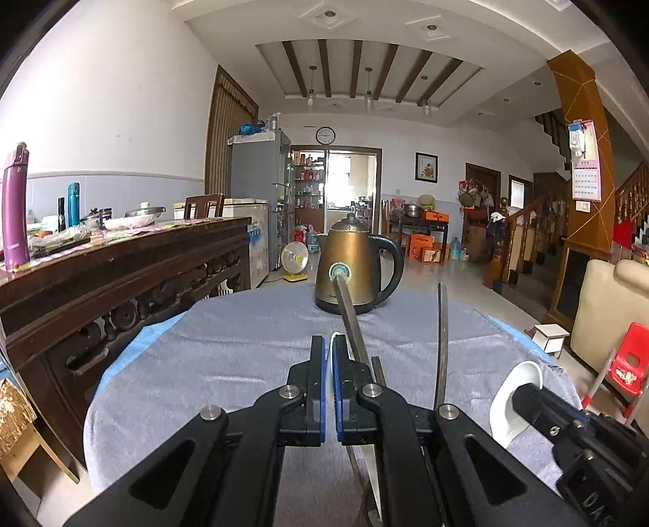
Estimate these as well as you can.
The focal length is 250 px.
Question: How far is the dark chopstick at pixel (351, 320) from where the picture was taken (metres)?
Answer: In this image, the depth of the dark chopstick at pixel (351, 320) is roughly 0.13 metres.

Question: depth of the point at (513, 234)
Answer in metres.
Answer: The range from the camera to the point at (513, 234) is 2.42 metres.

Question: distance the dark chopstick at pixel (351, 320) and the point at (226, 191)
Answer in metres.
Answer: The segment joining the dark chopstick at pixel (351, 320) and the point at (226, 191) has a length of 3.14 metres.

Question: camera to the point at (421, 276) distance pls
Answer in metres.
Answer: The camera depth at the point at (421, 276) is 3.16 metres.

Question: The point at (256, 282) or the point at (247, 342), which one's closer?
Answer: Looking at the point at (247, 342) and the point at (256, 282), the camera sits closer to the point at (247, 342).

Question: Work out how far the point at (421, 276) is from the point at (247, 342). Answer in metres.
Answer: The Euclidean distance from the point at (421, 276) to the point at (247, 342) measures 3.08 metres.

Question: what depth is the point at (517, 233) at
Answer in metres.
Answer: The point at (517, 233) lies at roughly 2.43 metres from the camera.

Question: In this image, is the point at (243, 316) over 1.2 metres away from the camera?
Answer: no

